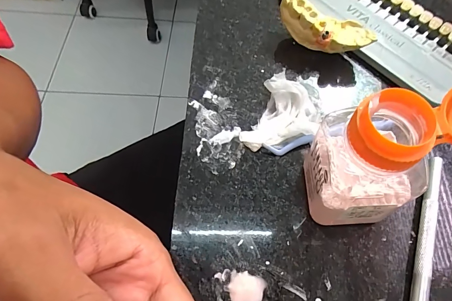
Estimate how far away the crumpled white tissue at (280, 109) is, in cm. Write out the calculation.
Edge pixels: (240, 132), (316, 132)
Actual size ≈ 4.5 cm
Size in the image = 316 - 240 = 76 px
Focal length ≈ 300 px
Depth = focal length · actual size / size in the image = 300 · 4.5 / 76 = 17.8 cm
